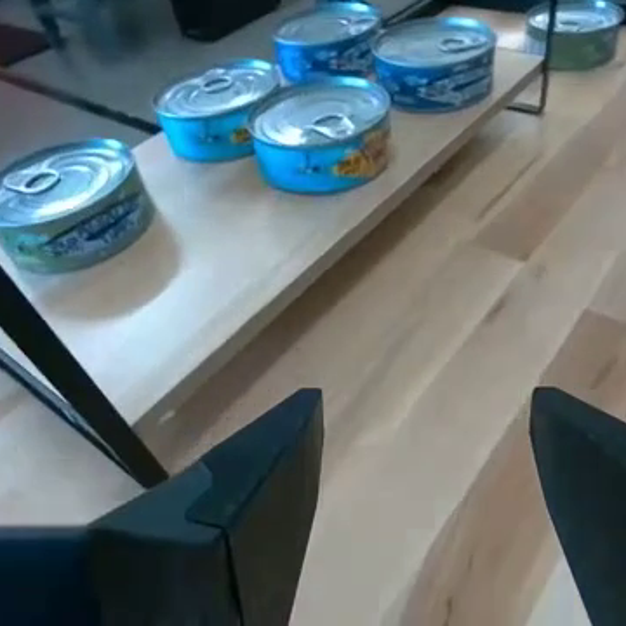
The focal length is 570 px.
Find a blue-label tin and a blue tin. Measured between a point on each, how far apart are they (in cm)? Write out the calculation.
Blue-label tin: pixel (435, 53), depth: about 37.5 cm
Blue tin: pixel (202, 106), depth: about 35.7 cm
Offset in the image plane: about 15.6 cm
Depth offset = 37.5 - 35.7 = 1.8 cm
Distance = sqrt(offset in the image plane^2 + depth offset^2) = sqrt(15.6^2 + 1.8^2) = 15.7 cm
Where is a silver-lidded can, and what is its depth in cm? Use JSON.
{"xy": [578, 40], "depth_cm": 49.0}
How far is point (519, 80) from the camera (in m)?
0.406
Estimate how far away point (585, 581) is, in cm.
8.6
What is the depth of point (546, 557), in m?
0.217
